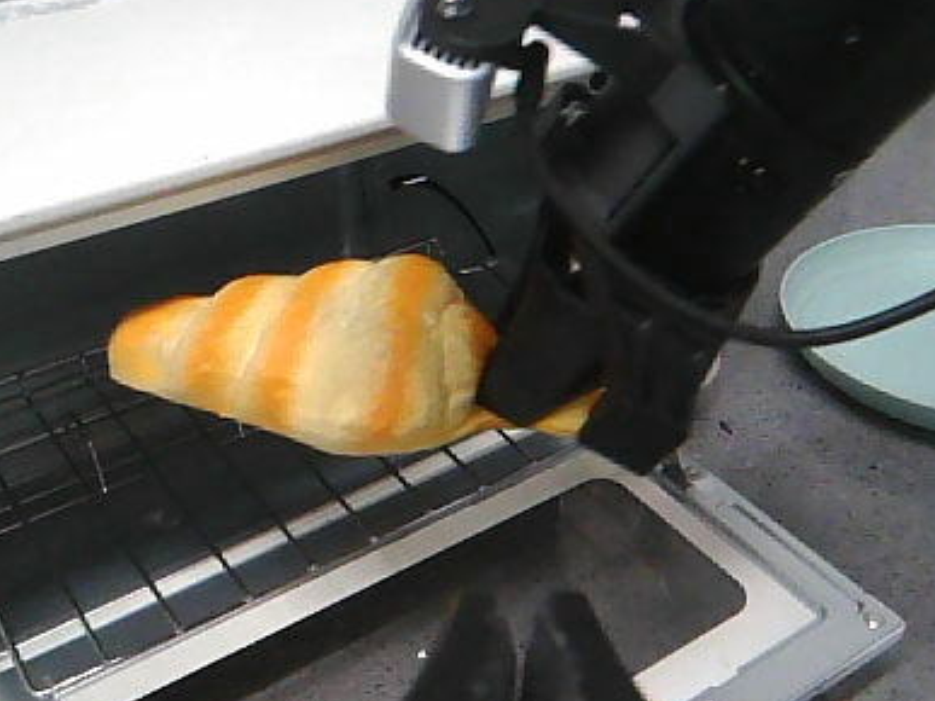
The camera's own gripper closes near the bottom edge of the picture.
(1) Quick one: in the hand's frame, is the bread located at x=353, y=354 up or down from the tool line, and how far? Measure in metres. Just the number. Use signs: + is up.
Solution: -0.05
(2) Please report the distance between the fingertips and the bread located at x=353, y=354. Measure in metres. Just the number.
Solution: 0.23
